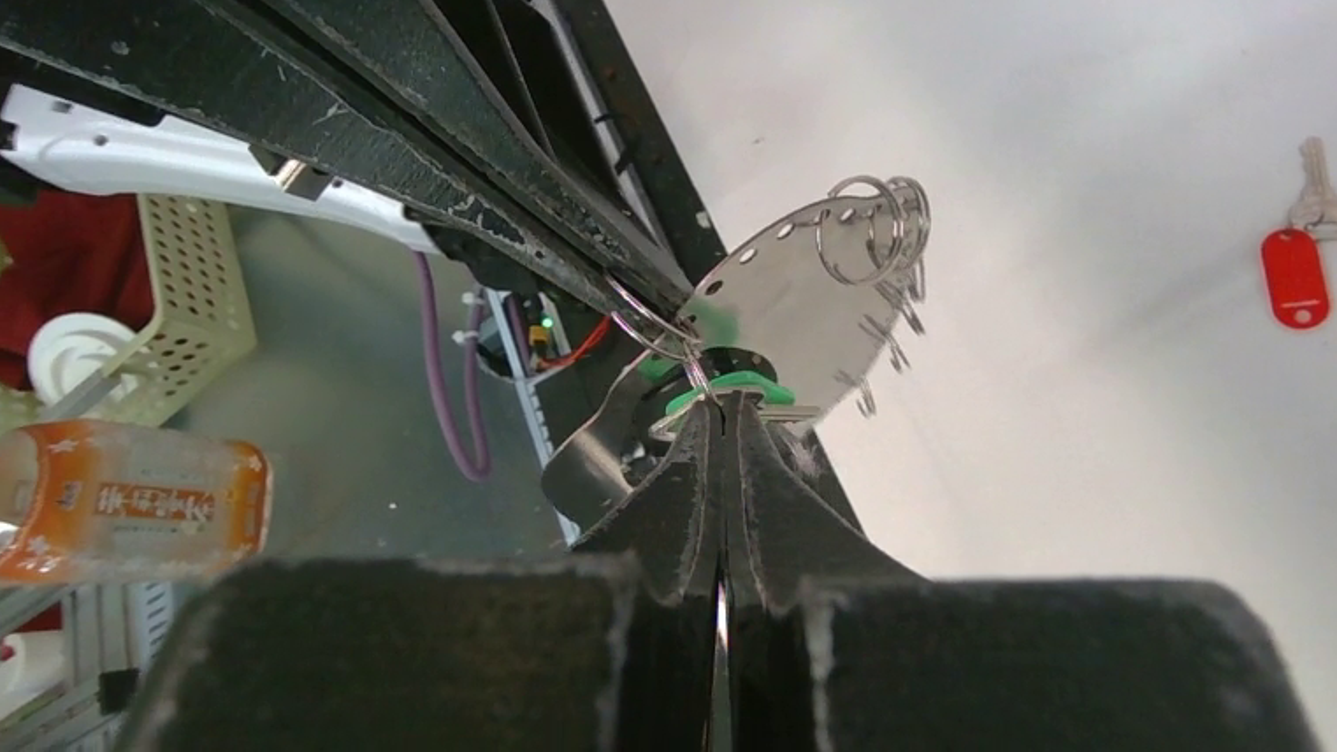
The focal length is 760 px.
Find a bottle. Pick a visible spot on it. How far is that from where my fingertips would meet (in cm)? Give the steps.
Where the fingertips would meet: at (723, 417), depth ~ 14.9 cm
Bottle: at (118, 501), depth ~ 45.3 cm
Forward = object depth - fingertip depth = 45.3 - 14.9 = 30.4 cm
Right of the fingertips ~ -36.9 cm
Down from the fingertips ~ 8.6 cm
Distance = sqrt(forward**2 + right**2 + down**2) = sqrt(30.4**2 + (-36.9)**2 + 8.6**2) = 48.6 cm
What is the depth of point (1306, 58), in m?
0.377
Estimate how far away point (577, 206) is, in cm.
13.3
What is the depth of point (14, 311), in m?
0.600
